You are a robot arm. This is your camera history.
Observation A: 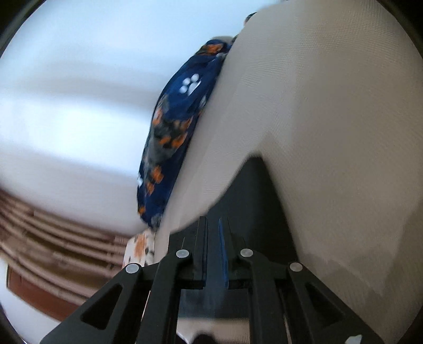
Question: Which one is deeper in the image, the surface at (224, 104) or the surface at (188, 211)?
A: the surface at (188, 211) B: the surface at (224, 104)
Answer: A

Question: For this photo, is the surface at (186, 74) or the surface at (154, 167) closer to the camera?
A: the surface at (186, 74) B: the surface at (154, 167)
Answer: A

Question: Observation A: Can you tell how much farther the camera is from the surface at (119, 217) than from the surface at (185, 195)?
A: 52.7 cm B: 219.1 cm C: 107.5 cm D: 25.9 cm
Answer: A

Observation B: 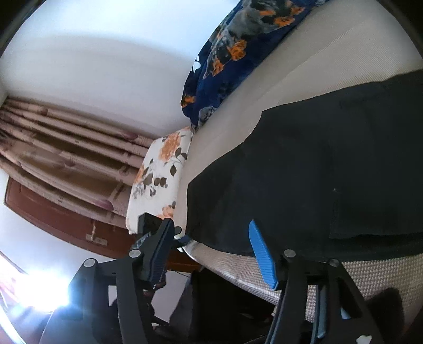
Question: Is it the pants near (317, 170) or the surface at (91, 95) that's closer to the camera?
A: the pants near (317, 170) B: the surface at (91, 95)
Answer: A

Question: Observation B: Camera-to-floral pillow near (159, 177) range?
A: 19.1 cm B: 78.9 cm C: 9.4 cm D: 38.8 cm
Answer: B

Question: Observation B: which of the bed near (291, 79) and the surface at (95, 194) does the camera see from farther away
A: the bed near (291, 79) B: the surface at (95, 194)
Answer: B

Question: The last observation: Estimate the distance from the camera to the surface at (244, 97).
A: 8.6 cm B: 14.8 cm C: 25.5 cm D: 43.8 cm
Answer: D

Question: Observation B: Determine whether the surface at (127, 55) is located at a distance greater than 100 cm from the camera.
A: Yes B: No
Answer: B

